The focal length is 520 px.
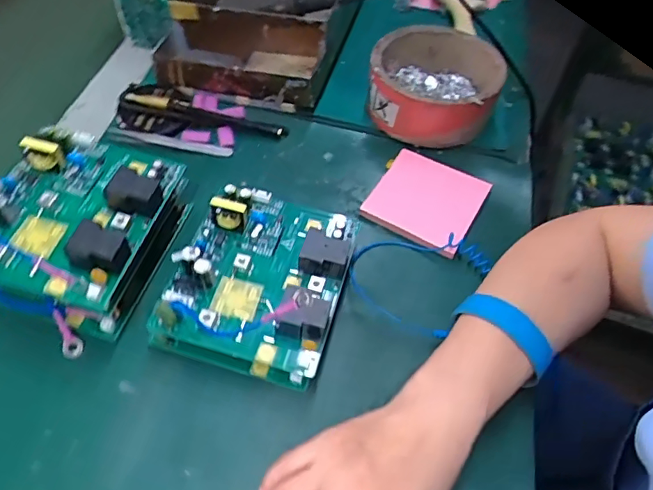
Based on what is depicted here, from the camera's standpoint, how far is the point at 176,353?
0.355 metres

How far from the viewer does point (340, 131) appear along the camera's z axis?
0.499 m

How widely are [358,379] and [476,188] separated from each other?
0.216m

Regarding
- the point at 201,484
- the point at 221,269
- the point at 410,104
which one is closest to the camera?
the point at 201,484

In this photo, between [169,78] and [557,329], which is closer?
[557,329]

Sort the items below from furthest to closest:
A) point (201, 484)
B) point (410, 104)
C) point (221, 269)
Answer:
1. point (410, 104)
2. point (221, 269)
3. point (201, 484)

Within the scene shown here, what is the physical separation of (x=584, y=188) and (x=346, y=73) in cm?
71.8

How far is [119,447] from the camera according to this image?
32.3cm

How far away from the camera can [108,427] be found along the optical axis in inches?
12.95

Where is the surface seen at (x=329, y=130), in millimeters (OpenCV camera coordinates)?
(3, -110, 500)

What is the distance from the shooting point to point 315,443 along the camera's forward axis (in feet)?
0.992

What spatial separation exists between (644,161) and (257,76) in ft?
3.128

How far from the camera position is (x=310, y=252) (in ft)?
1.171

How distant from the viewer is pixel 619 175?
1.075 meters

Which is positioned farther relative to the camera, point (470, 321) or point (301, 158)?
point (301, 158)

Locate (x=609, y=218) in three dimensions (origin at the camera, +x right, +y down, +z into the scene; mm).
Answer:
(196, -19, 361)

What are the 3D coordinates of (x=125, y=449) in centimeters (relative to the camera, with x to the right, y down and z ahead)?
(-12.4, 12.6, 32.2)

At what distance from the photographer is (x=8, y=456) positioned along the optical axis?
1.027 ft

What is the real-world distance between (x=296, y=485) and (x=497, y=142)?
1.166 ft

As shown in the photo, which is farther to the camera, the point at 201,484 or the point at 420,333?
the point at 420,333

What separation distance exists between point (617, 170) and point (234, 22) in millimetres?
910

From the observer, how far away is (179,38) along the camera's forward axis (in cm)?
52.4

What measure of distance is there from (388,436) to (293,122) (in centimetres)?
31.4
